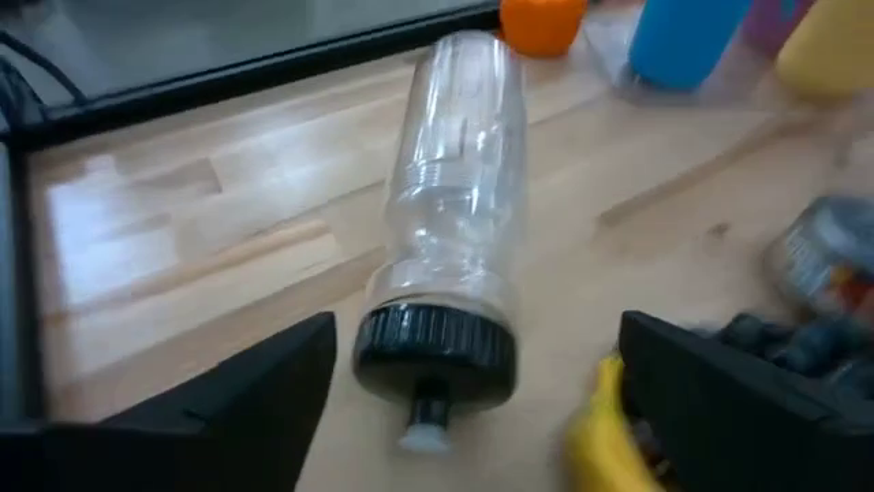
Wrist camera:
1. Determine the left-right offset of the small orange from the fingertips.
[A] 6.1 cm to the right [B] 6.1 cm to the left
A
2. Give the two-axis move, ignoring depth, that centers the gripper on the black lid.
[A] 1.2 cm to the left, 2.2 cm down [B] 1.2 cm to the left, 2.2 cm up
A
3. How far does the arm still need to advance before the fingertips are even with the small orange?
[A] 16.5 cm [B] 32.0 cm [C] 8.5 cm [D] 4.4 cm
B
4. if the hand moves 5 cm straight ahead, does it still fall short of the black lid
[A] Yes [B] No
B
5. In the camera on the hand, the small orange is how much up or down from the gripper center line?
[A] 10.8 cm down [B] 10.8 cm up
B
